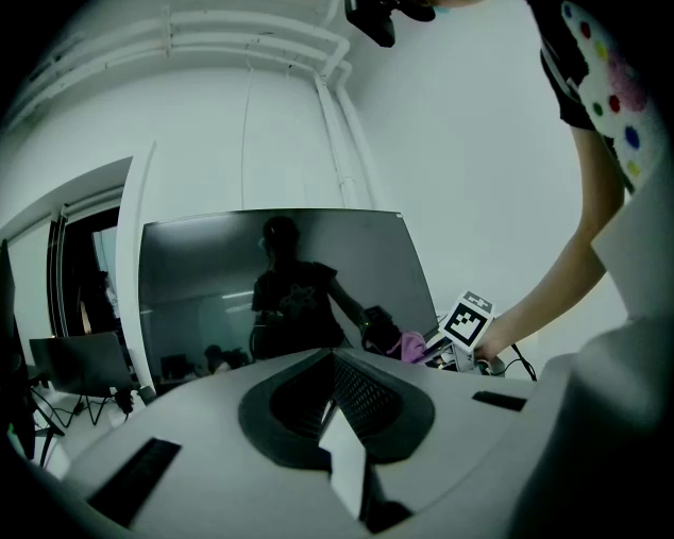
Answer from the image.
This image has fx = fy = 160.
Determine the distance from the surface at 319,165 to the screen at pixel 274,283.

33.2 inches

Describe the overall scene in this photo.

This is a fisheye view of an indoor room with pale walls and white pipes running along the ceiling and down the wall. A large dark screen in the middle reflects a person in a dark T-shirt, and another, smaller screen stands to the left near a doorway. On the right, a person's arm reaches toward a white cube with black square marker patterns.

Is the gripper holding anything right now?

No, the gripper does not appear to be holding anything.

Are the camera and the screen at pixel 274,283 less than 4 inches apart?

No

